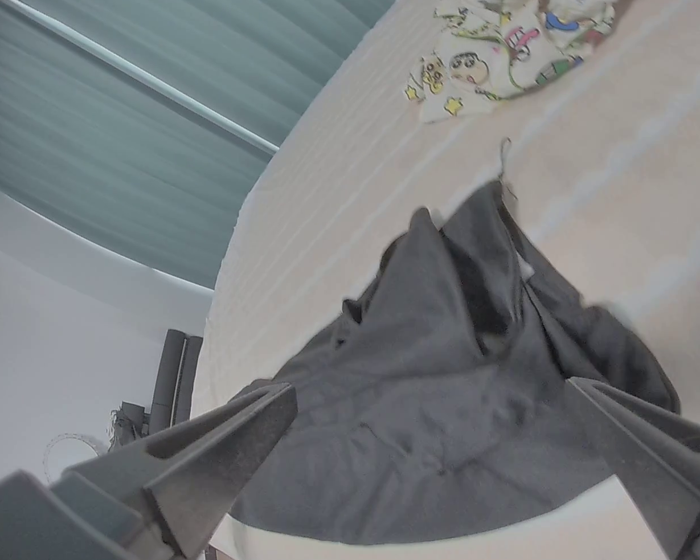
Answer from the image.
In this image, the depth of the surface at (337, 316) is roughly 339 millimetres.
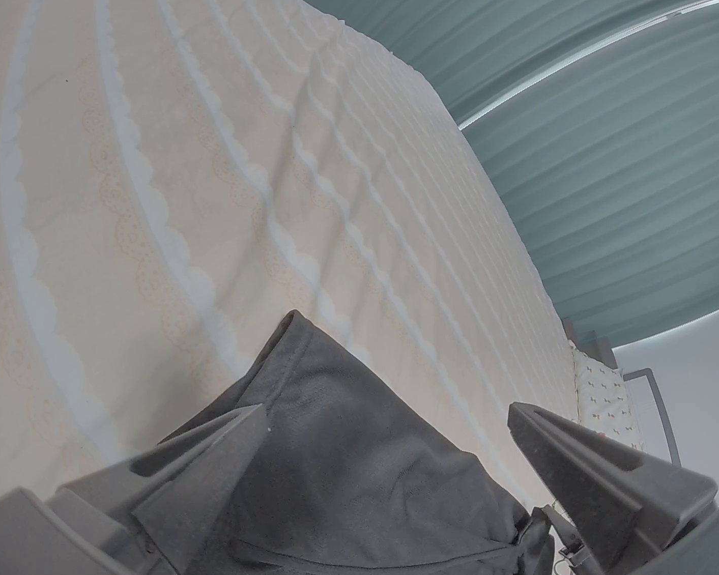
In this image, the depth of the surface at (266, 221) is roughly 183 millimetres.
